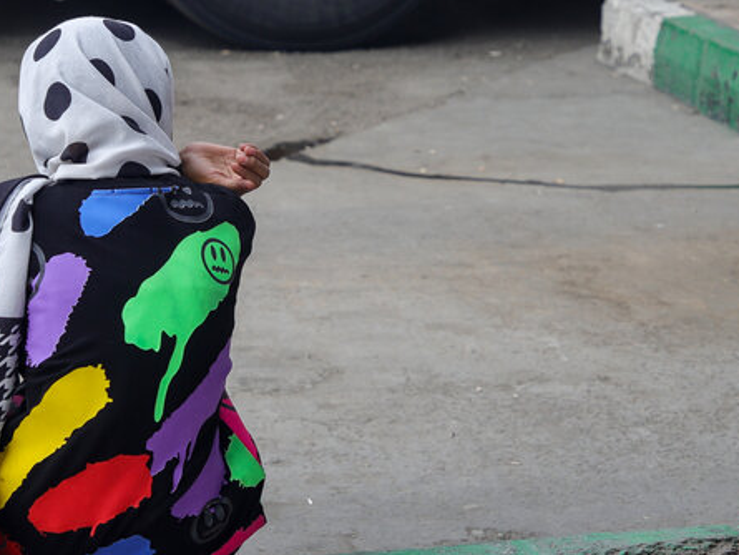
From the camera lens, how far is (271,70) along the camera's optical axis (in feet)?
25.2

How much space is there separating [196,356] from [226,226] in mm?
207

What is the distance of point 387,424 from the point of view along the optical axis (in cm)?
433

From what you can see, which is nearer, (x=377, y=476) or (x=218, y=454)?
(x=218, y=454)

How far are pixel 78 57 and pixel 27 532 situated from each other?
738mm

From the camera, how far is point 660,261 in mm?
5538

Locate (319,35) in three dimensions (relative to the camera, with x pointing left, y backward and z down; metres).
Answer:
(0.21, -7.97, -1.02)

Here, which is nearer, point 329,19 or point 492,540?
point 492,540

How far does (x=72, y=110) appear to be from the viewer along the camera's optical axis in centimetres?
288

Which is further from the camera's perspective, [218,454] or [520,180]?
[520,180]

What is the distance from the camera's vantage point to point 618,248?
565 cm

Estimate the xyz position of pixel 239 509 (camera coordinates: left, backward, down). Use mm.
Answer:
(212, -3071, 379)

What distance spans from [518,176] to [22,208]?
3687mm

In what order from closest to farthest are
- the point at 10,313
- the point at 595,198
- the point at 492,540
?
the point at 10,313 < the point at 492,540 < the point at 595,198

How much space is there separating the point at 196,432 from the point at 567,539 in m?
0.82

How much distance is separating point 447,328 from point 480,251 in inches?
27.1

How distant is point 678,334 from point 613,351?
23 cm

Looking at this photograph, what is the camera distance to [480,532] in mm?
3782

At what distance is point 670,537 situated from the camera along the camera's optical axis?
3.42 metres

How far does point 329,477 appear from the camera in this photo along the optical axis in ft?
13.3

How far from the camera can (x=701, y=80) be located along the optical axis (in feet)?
23.8

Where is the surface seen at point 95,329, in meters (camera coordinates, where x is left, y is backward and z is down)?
(0.41, -2.85, 0.08)

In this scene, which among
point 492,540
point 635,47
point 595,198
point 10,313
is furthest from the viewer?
point 635,47
